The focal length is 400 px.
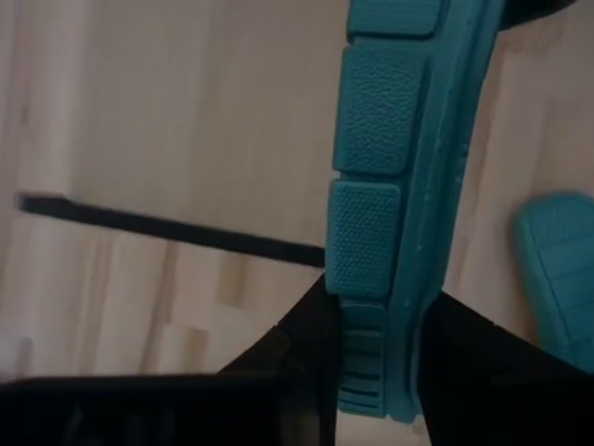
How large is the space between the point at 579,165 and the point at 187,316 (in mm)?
408

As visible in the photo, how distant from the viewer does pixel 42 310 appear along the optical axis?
0.436 metres

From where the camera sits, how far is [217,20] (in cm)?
25.1

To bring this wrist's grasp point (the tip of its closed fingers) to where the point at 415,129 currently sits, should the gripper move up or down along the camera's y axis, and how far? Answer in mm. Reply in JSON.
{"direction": "up", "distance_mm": 39}

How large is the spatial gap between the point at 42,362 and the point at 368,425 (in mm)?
341

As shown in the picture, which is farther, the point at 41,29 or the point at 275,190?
the point at 41,29

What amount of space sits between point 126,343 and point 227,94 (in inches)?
11.62

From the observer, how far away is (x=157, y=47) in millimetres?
257

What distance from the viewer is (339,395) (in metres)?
0.089

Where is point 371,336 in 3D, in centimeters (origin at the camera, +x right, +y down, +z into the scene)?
(1.6, 2.5, 8.6)

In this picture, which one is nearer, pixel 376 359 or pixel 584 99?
pixel 376 359

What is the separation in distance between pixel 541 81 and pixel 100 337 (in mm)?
502

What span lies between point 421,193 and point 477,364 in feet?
0.117

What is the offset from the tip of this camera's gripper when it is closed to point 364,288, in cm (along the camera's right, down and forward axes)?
(-0.6, -0.6, -2.3)

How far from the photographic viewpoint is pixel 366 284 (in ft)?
0.279

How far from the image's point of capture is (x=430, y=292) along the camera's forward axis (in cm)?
8.4

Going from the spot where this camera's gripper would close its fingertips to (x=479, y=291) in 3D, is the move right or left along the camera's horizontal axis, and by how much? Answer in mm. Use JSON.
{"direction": "right", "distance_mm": 154}

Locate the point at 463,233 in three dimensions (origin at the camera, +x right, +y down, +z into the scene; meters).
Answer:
(0.160, 0.010, 0.369)

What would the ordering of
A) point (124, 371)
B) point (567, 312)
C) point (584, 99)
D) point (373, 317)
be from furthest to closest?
point (124, 371), point (584, 99), point (567, 312), point (373, 317)

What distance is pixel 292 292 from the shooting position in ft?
1.299

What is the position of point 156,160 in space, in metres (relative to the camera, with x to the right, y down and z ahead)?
(-0.086, -0.039, 0.258)

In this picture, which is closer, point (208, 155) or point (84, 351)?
point (208, 155)

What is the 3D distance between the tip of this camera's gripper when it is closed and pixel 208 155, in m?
0.174

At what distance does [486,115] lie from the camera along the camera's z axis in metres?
0.364

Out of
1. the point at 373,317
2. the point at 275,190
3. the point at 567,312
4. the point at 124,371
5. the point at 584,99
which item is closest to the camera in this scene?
the point at 373,317

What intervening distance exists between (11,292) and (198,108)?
0.333m

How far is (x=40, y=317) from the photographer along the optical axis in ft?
1.433
